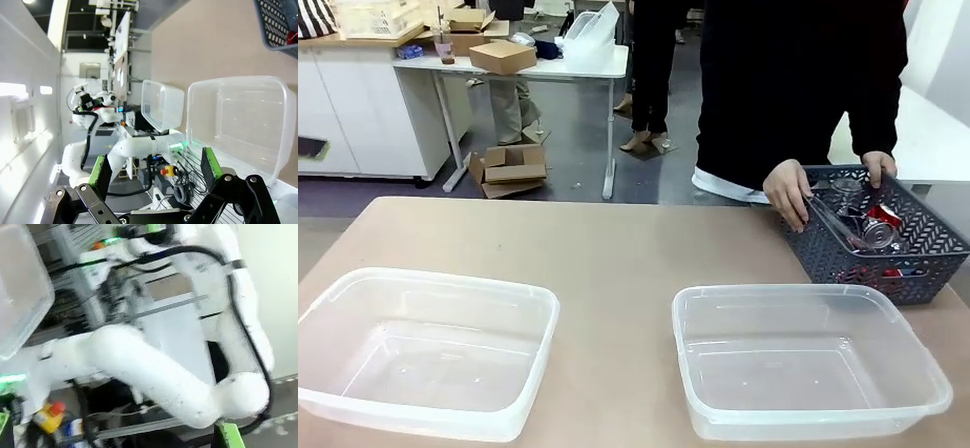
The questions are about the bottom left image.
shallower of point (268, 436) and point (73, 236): Point (73, 236).
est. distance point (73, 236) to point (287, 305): 7.3 feet.
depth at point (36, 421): 3.4 feet.
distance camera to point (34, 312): 2.7 feet.
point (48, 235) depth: 5.4 feet.
